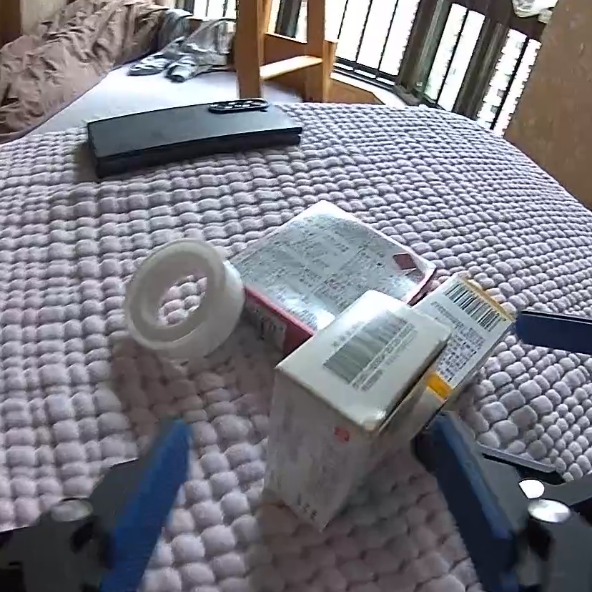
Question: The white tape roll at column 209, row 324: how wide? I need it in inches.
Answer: Somewhere near 1.8 inches.

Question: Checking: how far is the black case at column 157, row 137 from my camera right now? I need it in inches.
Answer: The camera is 10.6 inches from the black case at column 157, row 137.

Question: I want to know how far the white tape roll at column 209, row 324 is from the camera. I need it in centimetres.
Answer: Close to 16.4 centimetres.

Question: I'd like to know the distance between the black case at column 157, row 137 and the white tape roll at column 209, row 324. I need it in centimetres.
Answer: My estimate is 17.7 centimetres.

